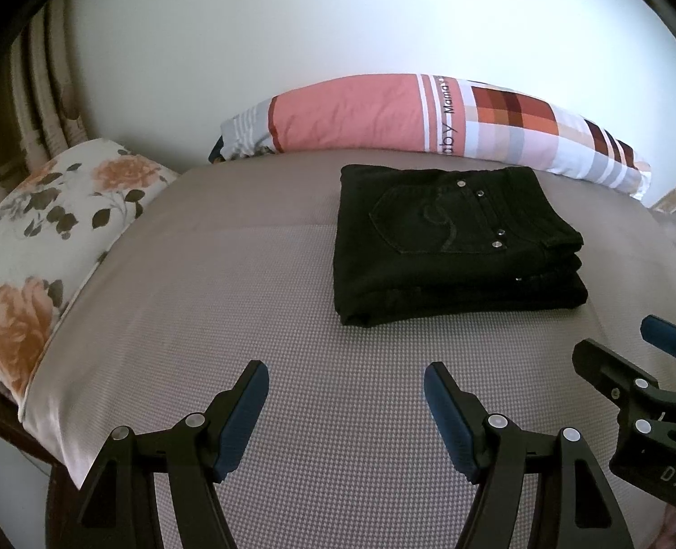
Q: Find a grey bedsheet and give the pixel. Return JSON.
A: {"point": [209, 280]}
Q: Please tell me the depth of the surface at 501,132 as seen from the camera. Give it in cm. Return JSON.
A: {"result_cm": 38.1}
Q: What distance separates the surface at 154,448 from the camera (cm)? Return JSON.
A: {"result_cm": 5.9}
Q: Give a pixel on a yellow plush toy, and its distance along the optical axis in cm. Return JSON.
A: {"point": null, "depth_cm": null}
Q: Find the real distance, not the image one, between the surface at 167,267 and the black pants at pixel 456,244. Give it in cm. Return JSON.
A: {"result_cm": 33.7}
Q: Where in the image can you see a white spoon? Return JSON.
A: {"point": null}
